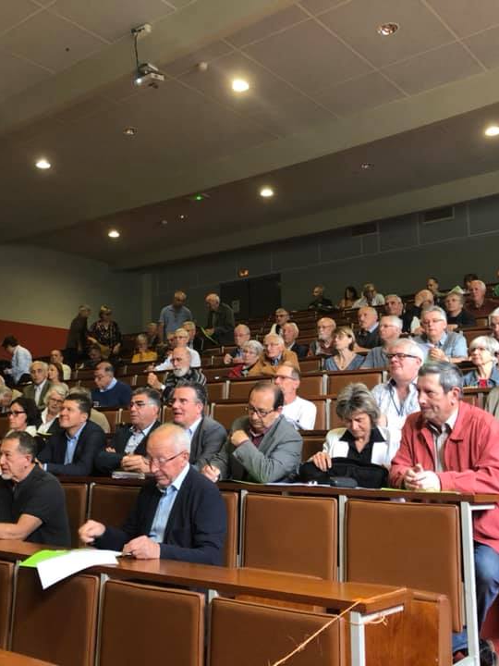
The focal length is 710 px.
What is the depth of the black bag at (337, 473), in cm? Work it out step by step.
Endpoints: (299, 468), (388, 476)
True size: about 34.5 cm
Apparent size = sqrt((388 - 299)^2 + (476 - 468)^2) = 89 px
Depth = focal length * true size / apparent size = 710 * 34.5 / 89 = 275.2 cm
